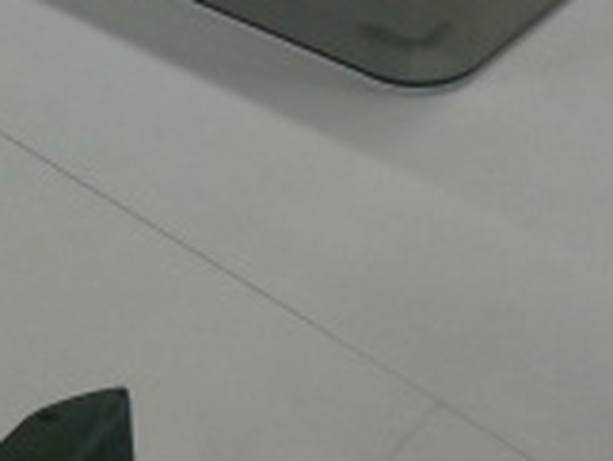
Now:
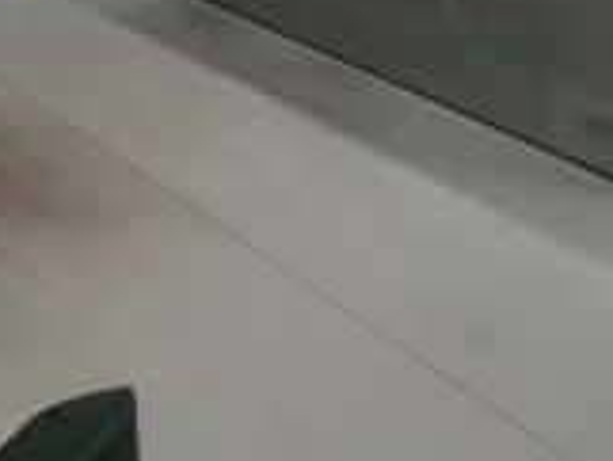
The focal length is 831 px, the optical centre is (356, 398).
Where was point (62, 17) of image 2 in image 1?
out of view
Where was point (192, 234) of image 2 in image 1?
out of view
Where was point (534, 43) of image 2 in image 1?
out of view
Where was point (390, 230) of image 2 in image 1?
[168, 131]
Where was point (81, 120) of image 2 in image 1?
out of view
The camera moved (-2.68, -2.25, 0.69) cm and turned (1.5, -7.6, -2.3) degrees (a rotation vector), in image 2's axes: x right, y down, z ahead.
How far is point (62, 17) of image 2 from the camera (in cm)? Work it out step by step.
In image 1: out of view, so can't triangulate
Depth by eye ≈ 31.4 cm
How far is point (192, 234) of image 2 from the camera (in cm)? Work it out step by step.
In image 1: out of view, so can't triangulate
Depth by eye ≈ 22.8 cm
